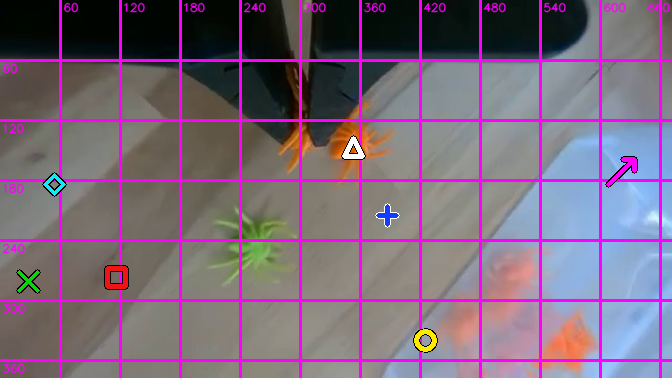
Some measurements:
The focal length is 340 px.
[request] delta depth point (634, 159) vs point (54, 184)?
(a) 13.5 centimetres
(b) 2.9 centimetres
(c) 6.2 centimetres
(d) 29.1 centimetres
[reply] (c)
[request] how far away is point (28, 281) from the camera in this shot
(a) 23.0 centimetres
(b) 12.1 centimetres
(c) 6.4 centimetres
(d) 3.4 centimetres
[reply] (b)
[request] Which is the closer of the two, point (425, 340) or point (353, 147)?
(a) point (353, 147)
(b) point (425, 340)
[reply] (a)
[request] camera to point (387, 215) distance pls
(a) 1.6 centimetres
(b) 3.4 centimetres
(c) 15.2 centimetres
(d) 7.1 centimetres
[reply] (c)
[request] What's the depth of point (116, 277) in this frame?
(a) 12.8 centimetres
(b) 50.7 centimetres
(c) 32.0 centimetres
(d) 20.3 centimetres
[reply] (a)
